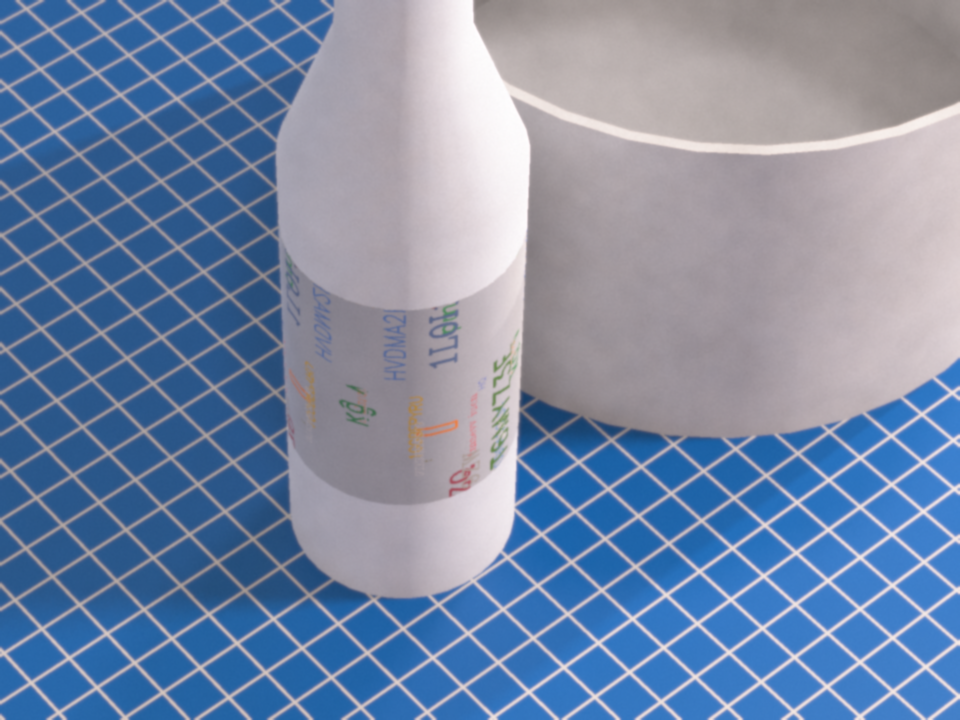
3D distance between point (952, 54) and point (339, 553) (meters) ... 0.267
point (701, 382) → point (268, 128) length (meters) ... 0.170
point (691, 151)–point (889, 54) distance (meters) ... 0.199
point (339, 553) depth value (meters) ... 0.848
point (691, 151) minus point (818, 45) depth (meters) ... -0.183
